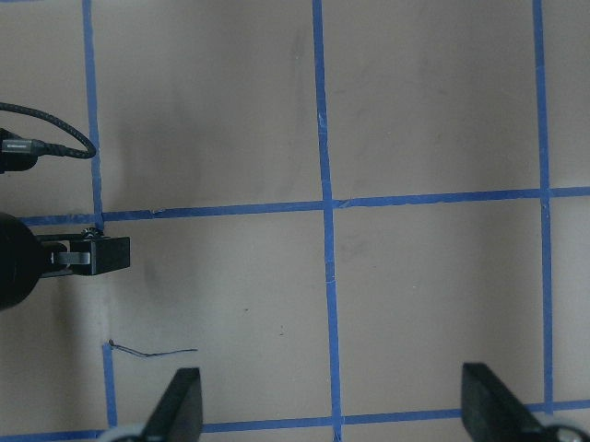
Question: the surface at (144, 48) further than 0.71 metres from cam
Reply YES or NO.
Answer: NO

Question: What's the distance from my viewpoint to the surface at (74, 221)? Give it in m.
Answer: 0.46

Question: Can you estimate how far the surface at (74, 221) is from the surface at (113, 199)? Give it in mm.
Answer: 49

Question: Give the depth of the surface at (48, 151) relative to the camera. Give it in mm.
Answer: 331

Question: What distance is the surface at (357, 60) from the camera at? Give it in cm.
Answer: 46

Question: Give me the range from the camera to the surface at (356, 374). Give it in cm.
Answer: 47

